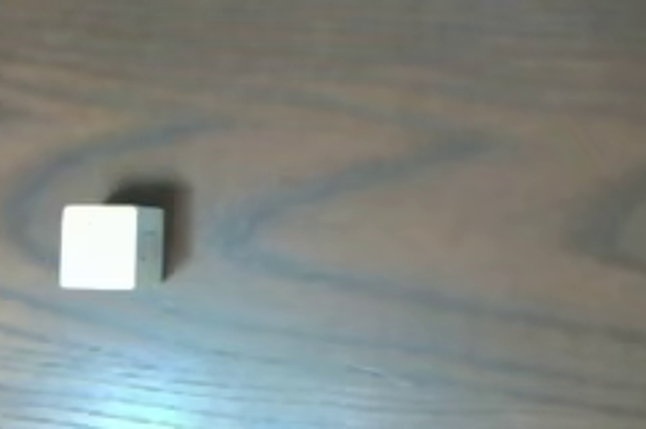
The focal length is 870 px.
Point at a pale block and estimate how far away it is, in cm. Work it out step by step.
Pixel: (111, 234)
Opposite edges: (60, 246), (162, 246)
Size in pixels = 162 - 60 = 102 px
Actual size ~ 3.8 cm
Depth = focal length * actual size / size in pixels = 870 * 3.8 / 102 = 32.4 cm
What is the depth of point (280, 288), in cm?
33.7
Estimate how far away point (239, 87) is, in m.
0.349
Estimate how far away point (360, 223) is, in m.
0.334
